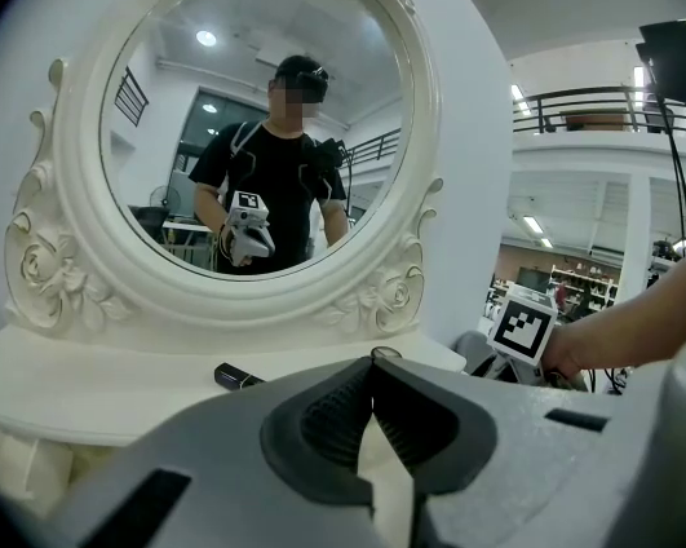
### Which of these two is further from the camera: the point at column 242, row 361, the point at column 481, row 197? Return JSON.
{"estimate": "point at column 481, row 197"}

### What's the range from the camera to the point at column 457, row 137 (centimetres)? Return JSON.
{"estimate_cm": 37}

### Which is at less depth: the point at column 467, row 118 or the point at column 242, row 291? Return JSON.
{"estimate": "point at column 242, row 291"}

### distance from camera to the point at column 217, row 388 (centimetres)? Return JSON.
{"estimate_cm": 18}

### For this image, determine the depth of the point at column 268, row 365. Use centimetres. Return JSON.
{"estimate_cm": 23}

